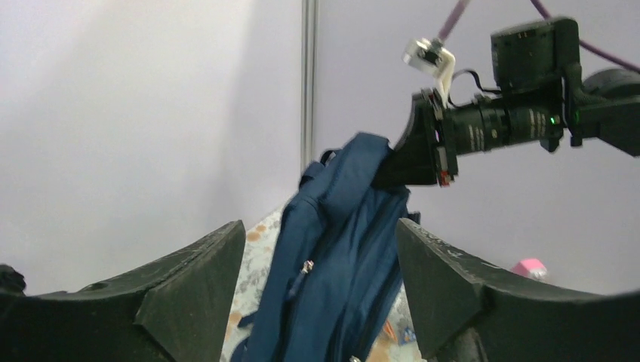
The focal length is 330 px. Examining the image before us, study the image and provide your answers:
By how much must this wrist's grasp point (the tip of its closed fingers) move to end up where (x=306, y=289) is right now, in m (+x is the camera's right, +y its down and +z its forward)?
(-0.011, 0.076, 0.145)

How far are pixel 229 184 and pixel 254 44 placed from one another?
33.0 centimetres

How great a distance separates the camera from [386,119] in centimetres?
84.4

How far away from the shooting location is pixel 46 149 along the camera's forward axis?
1.500 ft

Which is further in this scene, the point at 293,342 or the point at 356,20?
the point at 356,20

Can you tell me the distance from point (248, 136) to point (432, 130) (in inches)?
21.59

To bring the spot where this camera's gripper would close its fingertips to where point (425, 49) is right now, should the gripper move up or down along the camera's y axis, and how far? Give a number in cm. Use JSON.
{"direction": "up", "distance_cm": 15.1}

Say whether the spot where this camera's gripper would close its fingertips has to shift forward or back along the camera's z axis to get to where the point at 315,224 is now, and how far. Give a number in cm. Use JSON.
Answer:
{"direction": "forward", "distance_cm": 15.3}

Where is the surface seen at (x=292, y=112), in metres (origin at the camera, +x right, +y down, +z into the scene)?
(-0.082, -0.203, 0.917)

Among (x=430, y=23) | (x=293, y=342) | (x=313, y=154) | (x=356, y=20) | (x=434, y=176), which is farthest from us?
(x=313, y=154)

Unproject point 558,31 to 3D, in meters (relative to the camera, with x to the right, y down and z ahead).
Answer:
(0.214, -0.139, 0.290)

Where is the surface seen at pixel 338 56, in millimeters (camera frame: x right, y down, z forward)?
(44, -335, 843)

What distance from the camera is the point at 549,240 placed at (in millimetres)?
741

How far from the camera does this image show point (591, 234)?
27.09 inches

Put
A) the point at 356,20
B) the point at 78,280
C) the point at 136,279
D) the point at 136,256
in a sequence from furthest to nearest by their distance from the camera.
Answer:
the point at 356,20, the point at 136,256, the point at 78,280, the point at 136,279

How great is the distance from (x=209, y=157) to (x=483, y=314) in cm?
71.6

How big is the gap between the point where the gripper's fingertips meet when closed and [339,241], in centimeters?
17.4

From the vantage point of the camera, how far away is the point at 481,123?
334 millimetres

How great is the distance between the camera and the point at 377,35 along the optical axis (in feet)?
2.519

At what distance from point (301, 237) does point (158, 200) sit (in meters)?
0.469

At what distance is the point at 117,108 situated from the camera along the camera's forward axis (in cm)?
52.0

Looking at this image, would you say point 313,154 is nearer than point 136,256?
No

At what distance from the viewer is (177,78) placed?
0.592 meters

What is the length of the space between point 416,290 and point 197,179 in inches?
26.38

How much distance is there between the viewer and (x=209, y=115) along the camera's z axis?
0.677m

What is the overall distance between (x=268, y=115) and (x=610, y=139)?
0.684m
